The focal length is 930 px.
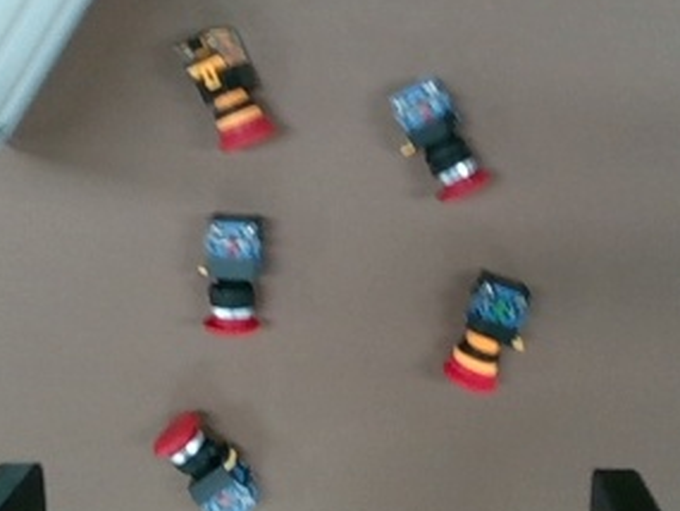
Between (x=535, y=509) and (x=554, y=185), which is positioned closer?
(x=554, y=185)

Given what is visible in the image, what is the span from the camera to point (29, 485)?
0.497 feet

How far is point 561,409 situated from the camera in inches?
25.81

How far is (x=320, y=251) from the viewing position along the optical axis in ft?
2.075

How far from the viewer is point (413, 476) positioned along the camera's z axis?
0.674 m

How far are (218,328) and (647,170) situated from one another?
0.304m

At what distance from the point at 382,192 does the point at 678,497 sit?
1.012 ft

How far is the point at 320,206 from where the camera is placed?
2.047ft

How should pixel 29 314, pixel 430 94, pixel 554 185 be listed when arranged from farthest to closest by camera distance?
pixel 29 314
pixel 554 185
pixel 430 94

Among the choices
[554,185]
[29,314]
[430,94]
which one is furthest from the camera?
[29,314]

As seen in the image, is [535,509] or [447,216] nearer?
[447,216]

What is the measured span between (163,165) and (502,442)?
305 mm

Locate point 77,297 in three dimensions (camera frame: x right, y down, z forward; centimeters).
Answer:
(-18.0, 2.7, 65.0)

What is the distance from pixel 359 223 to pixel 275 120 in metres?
0.089

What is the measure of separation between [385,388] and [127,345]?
0.182 metres

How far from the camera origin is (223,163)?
61.9 centimetres

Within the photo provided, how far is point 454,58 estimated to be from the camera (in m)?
0.593

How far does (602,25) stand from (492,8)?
0.072 meters

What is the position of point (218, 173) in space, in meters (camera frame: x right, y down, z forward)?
(-0.081, -0.056, 0.621)

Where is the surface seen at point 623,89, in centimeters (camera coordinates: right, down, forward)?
(18.7, -10.9, 59.4)

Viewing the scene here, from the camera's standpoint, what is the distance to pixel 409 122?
1.894 ft

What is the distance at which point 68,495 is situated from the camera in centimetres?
69.1

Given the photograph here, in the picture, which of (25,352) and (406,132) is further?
(25,352)
